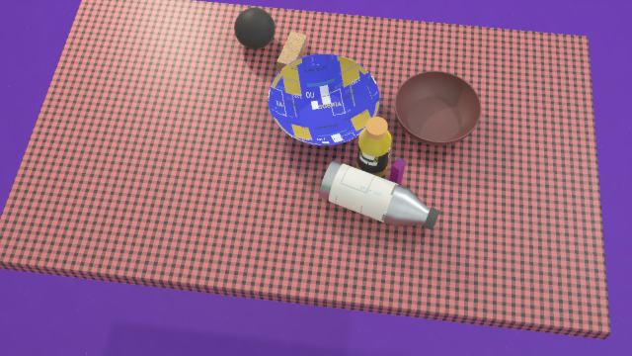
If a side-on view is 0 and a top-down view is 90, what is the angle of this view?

About 61 deg

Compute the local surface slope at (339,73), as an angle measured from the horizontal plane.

About 42 deg

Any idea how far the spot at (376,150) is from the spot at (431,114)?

About 16.4 cm

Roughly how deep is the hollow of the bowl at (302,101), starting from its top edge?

About 4.2 cm

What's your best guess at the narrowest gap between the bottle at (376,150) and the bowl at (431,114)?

About 4.1 cm

